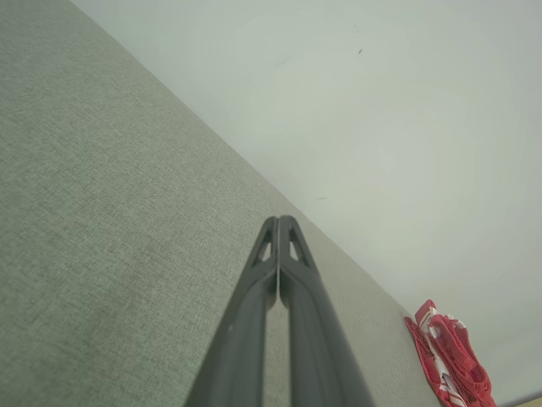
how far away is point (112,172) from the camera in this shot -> About 22.4 centimetres from the camera.
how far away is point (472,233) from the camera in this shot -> About 68.0 centimetres from the camera.
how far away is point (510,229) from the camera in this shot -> About 66.6 centimetres from the camera.
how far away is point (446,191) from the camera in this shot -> About 63.7 centimetres from the camera.
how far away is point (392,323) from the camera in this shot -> About 52.8 centimetres from the camera.
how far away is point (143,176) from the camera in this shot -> About 25.0 centimetres from the camera.
